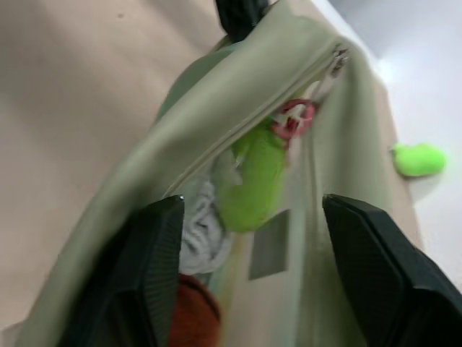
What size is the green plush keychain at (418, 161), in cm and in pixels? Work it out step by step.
Real span ≈ 6.9 cm
Edges: (418, 144), (419, 176)
Span in pixels = √((419 − 418)² + (176 − 144)²) = 32 px
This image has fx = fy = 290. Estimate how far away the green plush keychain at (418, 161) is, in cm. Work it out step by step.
Distance = focal length × real span / span in pixels = 290 × 6.9 / 32 = 62.5 cm
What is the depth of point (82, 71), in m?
0.22
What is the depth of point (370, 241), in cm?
6.9
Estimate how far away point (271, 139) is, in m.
0.13
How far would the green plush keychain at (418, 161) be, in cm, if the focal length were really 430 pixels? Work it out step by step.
Distance = focal length × real span / span in pixels = 430 × 6.9 / 32 = 92.7 cm
